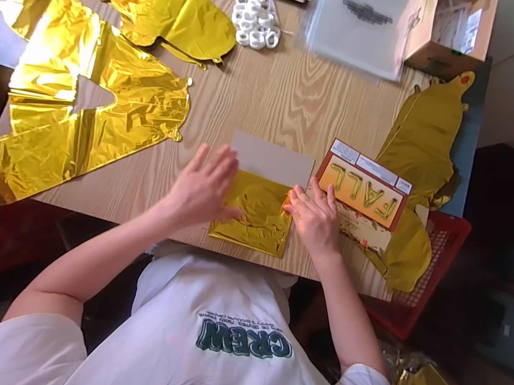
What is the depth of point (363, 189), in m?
0.46
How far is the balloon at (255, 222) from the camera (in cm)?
43.3
